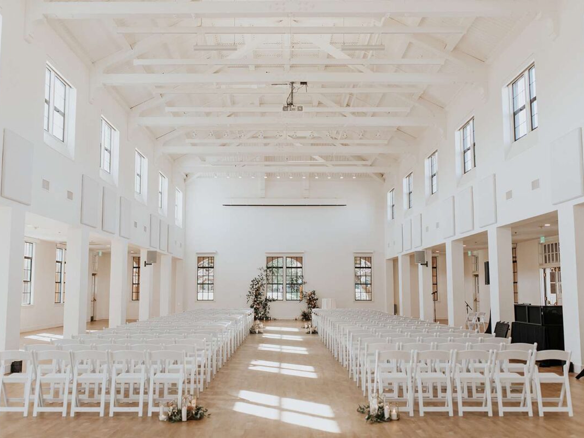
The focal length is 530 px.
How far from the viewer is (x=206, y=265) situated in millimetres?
26567

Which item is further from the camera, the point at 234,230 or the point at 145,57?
the point at 234,230

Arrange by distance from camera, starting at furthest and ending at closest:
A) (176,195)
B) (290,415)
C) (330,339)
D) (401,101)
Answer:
(176,195) → (401,101) → (330,339) → (290,415)

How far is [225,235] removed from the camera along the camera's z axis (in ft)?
87.5

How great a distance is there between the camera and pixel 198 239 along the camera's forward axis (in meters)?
26.6

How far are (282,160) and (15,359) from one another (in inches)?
791

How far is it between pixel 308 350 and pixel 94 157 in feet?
24.7

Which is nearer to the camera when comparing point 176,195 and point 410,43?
point 410,43

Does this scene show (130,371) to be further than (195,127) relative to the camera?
No

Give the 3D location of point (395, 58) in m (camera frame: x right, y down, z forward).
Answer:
(2.97, -4.62, 15.33)

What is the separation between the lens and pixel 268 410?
695 centimetres

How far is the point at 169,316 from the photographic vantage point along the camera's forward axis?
16016 millimetres

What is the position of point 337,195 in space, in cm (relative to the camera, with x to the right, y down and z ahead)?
(234, -119, 2717)

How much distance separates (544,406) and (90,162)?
11.2 m

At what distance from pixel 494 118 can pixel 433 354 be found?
8251mm

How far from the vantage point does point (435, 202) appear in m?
17.9

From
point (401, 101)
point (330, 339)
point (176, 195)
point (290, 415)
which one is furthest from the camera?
point (176, 195)

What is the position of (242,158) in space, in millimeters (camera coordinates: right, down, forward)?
(-2360, -2860, 25024)

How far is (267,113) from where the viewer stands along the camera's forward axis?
23589 millimetres

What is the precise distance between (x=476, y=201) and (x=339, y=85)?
7.60 meters

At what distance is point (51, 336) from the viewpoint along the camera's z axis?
1679 centimetres

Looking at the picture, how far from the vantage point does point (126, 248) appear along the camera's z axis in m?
16.3

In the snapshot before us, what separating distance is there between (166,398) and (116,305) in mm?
9491
